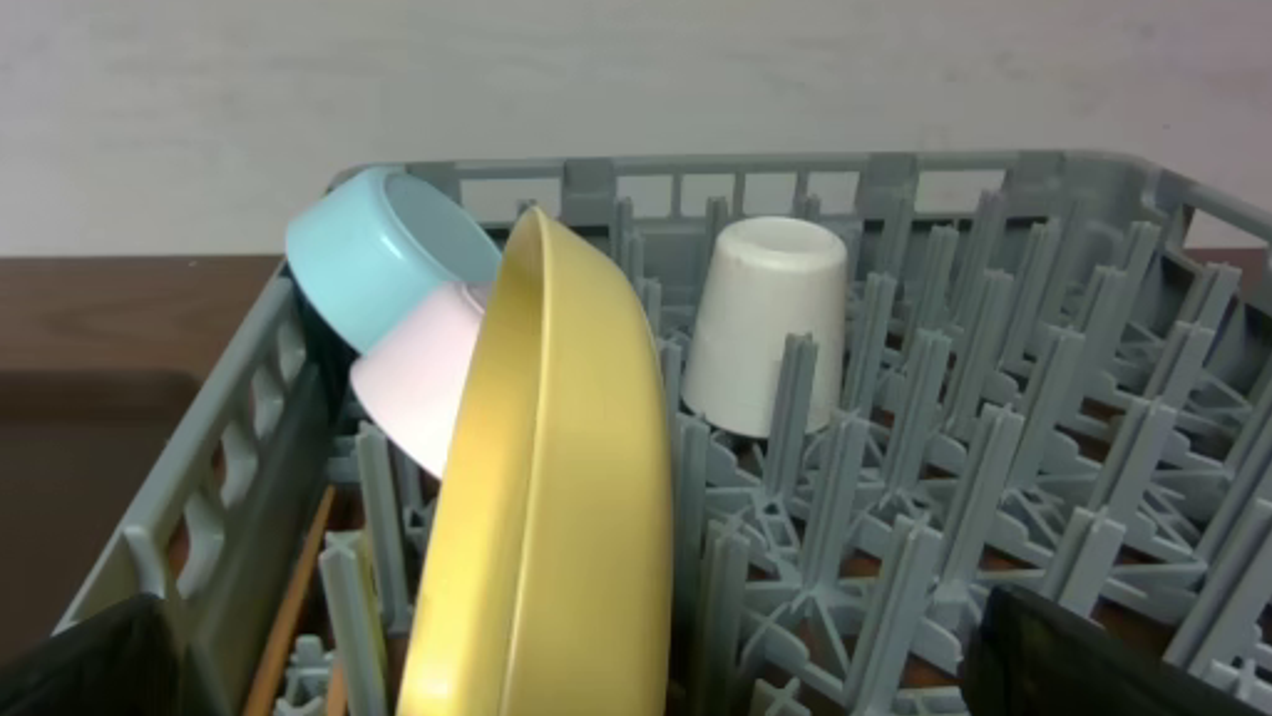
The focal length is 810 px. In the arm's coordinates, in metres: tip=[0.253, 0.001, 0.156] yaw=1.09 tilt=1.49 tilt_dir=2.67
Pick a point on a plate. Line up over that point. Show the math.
Plate: pixel (545, 543)
Going straight down, the gripper lands at: (557, 662)
Offset right in the image ≈ -0.001 m
Offset up in the image ≈ 0.000 m
Image right, in the arm's axes = (cos(yaw), sin(yaw)) = (cos(1.09), sin(1.09)) = (0.462, 0.887)
Image up, in the arm's axes = (-sin(yaw), cos(yaw)) = (-0.887, 0.462)
Move = offset right · image right + offset up · image up = -0.001 · (0.462, 0.887) + 0.000 · (-0.887, 0.462) = (0.000, -0.001) m
Target = tip + move = (0.253, 0.001) + (0.000, -0.001) = (0.253, 0.000) m
Distance to move = √(0.000² + (-0.001)²) = 0.001 m
Lined up already (within 0.02 m)? 0.001 < 0.02, so yes
